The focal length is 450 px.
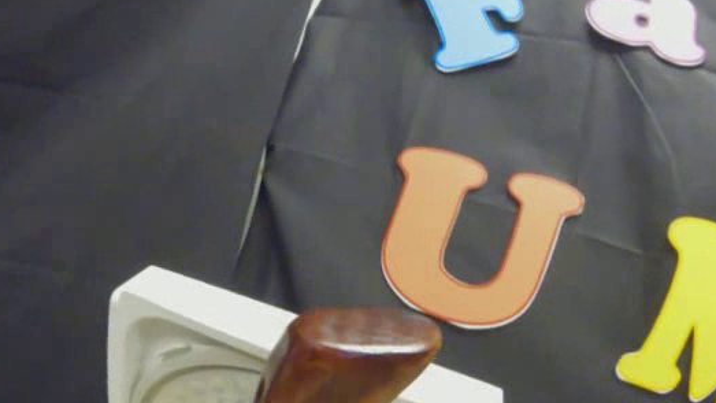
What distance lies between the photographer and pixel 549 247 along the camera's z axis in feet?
2.181

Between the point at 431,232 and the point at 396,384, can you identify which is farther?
the point at 431,232

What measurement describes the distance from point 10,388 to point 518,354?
3.333 feet

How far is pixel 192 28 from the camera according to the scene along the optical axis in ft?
2.922

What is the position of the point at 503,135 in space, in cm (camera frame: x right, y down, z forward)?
(25.6, -13.7, 73.6)

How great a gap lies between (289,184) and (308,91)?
0.218 m

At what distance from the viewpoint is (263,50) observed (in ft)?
2.788

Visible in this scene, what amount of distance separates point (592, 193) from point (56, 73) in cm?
102.8

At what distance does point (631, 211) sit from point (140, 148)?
971 millimetres

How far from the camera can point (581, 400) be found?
22.03 inches

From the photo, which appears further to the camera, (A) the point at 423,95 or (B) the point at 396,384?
(A) the point at 423,95

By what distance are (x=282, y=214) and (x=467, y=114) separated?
39.9cm

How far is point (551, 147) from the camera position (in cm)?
70.3

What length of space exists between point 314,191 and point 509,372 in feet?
1.618

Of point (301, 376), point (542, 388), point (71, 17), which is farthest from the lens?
point (71, 17)

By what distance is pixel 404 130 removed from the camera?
78.8 centimetres

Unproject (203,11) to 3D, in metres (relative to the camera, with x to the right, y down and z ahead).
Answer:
(-0.327, -0.516, 0.892)

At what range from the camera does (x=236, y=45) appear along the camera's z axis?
0.860 metres

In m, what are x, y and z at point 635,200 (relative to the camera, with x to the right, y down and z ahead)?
(0.466, -0.024, 0.625)

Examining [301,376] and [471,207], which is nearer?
[301,376]

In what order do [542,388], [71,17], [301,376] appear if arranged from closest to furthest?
1. [301,376]
2. [542,388]
3. [71,17]

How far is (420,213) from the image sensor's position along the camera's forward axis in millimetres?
739

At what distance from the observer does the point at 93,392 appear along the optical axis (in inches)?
31.46
